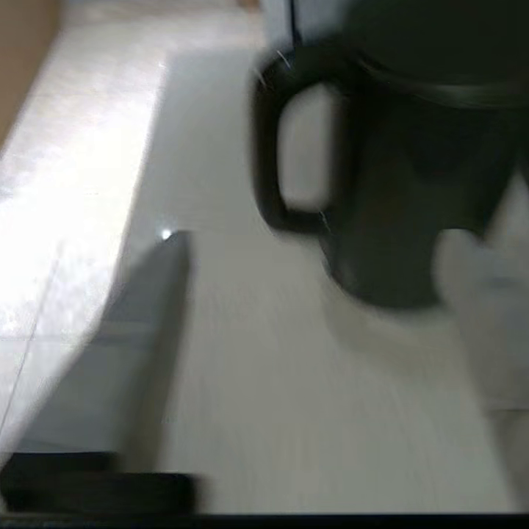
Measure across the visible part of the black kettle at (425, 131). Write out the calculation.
Physical size ≈ 16.3 cm
Opposite edges: (266, 63), (514, 170)
Apparent size = √((514 − 266)² + (170 − 63)²) = 270 px
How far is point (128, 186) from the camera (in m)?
1.786
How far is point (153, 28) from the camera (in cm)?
243.9
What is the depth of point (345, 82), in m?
0.277
